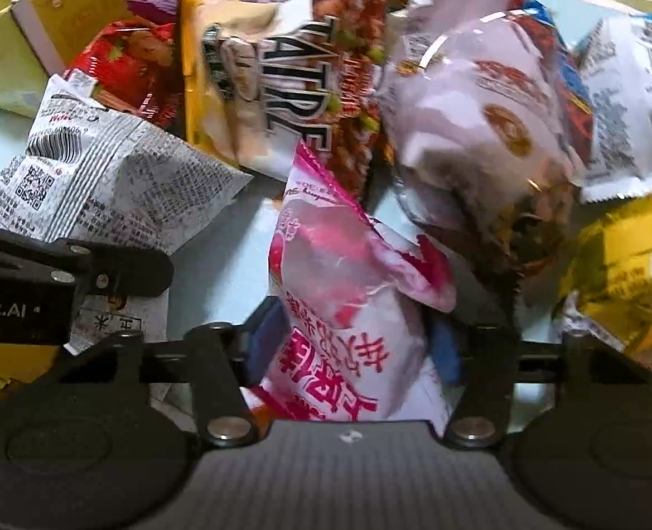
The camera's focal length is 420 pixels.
> In terms of distance from the camera, does the pink strawberry snack bag at column 349, row 290 exceed the spot at pixel column 433, row 109? Return a boolean.
true
> Please report the distance between the lens and the spot at pixel column 308, row 243. Roughly is fine.
12 centimetres
> Depth of the spot at pixel column 232, row 93 from the viewer? Roughly is fine.
16 centimetres
> Say how far the spot at pixel column 222, row 122 is from the pink strawberry snack bag at column 349, row 290. Roughly is fine.
10 centimetres
> What's the z-distance of the spot at pixel column 222, row 122 from the camera? Roughly is fine.
17 centimetres
